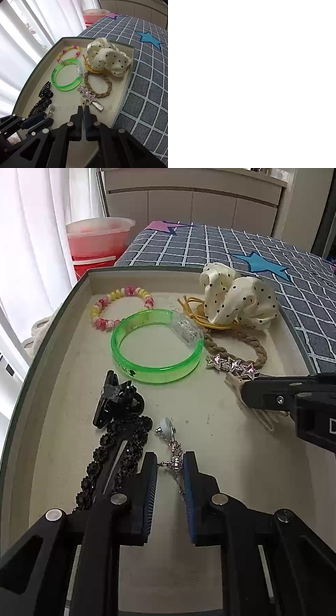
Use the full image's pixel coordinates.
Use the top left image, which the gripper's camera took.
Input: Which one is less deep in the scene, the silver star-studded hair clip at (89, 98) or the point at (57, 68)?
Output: The silver star-studded hair clip at (89, 98), I think.
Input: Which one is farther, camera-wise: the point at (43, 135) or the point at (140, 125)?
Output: The more distant is the point at (140, 125).
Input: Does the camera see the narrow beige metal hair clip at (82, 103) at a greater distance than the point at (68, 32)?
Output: No
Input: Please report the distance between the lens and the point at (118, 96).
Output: Approximately 128 mm.
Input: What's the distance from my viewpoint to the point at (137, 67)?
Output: About 146 mm from the camera.
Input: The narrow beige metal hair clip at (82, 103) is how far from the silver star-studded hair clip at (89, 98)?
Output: 16 mm or so.
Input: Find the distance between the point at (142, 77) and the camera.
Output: Roughly 133 mm from the viewpoint.
